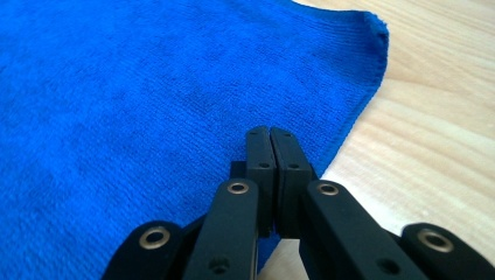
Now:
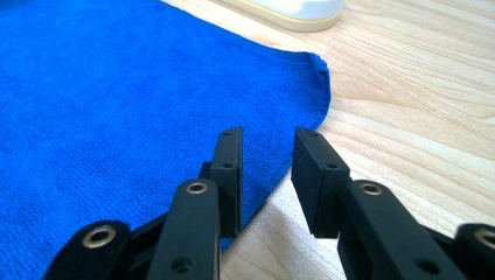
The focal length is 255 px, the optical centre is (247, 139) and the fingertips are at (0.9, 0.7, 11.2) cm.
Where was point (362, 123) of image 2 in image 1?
[387, 106]
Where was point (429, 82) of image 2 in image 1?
[463, 59]
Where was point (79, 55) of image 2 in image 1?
[82, 7]
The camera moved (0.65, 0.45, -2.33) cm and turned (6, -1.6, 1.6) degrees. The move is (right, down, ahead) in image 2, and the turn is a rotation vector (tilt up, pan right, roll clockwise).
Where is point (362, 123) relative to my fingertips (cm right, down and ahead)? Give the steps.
In image 1: (387, 106)
Lens distortion: small
Corrected for the turn = (387, 106) rotated by (-6, 1.6, -1.6) degrees = (394, 129)
Parallax in x = 394 − 362 = 32 px
Pixels from centre = 394 − 247 = 147 px
Depth = (focal length × move right − pixels from centre × move ahead) ÷ parallax = (255 × 0.65 − 147 × (-2.33)) ÷ 32 = (165.75 − (-342.51)) ÷ 32 = 508.26 ÷ 32 = 15.9 cm
Right of the camera ≈ 7.3 cm
Down from the camera ≈ -1.1 cm
Offset = (right, down, depth) − fingertips = (7.3, -1.1, 15.9) − (0.9, 0.7, 11.2) = (6.4, -1.8, 4.7) cm
Between the fingers? no
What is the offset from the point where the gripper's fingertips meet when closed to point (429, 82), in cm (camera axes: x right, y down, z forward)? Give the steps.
In image 1: (463, 59)
Lens distortion: small
Corrected for the turn = (463, 59) rotated by (-6, 1.6, -1.6) degrees = (467, 80)
Parallax in x = 467 − 429 = 38 px
Pixels from centre = 467 − 247 = 220 px
Depth = (focal length × move right − pixels from centre × move ahead) ÷ parallax = (255 × 0.65 − 220 × (-2.33)) ÷ 38 = (165.75 − (-512.6)) ÷ 38 = 678.35 ÷ 38 = 17.9 cm
Right of the camera ≈ 12.9 cm
Down from the camera ≈ -4.1 cm
Offset = (right, down, depth) − fingertips = (12.9, -4.1, 17.9) − (0.9, 0.7, 11.2) = (12.0, -4.8, 6.7) cm
Between the fingers? no
